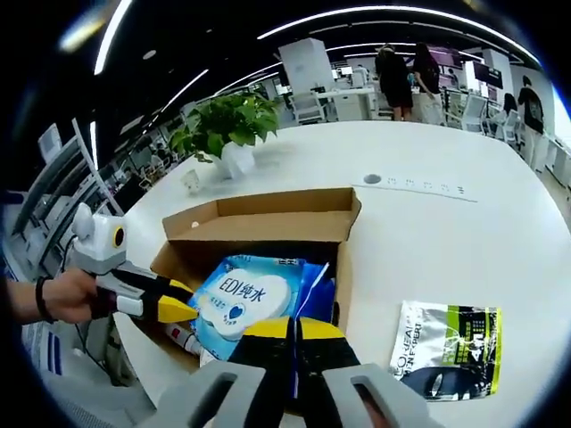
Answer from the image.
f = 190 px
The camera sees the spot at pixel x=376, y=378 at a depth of 0.045 m.
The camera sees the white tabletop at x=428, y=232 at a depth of 0.249 m.
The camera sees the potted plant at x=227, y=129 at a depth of 0.486 m.
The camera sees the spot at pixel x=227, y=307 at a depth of 0.155 m.
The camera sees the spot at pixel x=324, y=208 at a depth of 0.324 m.
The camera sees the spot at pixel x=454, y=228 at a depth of 0.233 m.
